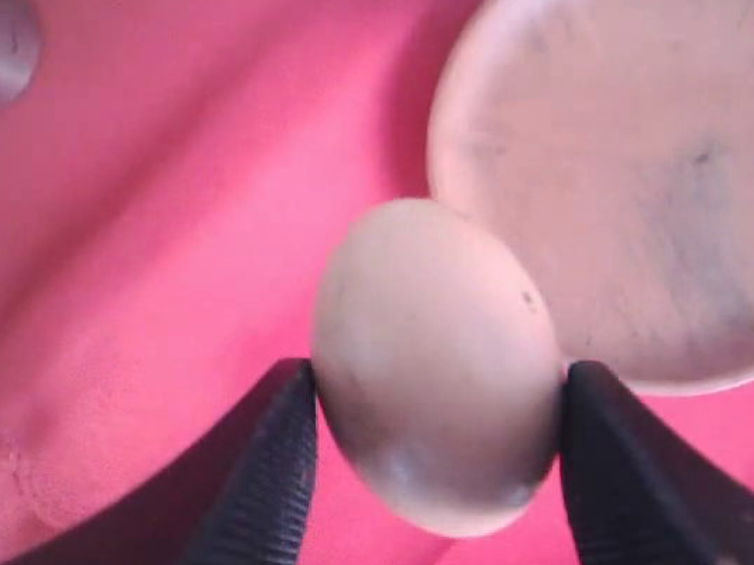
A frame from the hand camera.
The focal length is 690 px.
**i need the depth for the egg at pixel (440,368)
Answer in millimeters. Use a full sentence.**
The range from the camera to the egg at pixel (440,368) is 105 mm.

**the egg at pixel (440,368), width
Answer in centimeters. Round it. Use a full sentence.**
Side to side, the width of the egg at pixel (440,368) is about 4 cm.

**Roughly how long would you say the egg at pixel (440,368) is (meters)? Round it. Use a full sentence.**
The longest measurement of the egg at pixel (440,368) is around 0.06 m.

